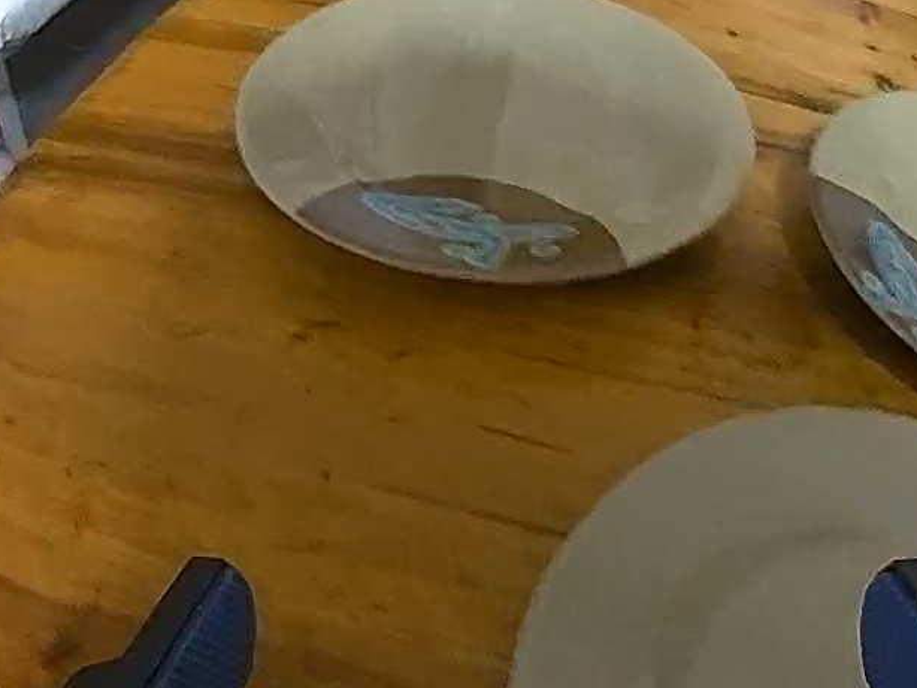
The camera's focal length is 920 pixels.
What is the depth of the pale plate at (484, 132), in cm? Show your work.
Real size ≈ 14.9 cm
Edge pixels: (236, 109), (753, 152)
Size in the image = √((753 − 236)² + (152 − 109)²) = 519 px
Distance = focal length × real size / size in the image = 920 × 14.9 / 519 = 26.4 cm
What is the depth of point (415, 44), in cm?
28.5
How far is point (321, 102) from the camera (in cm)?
26.0
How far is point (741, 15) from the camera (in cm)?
35.2
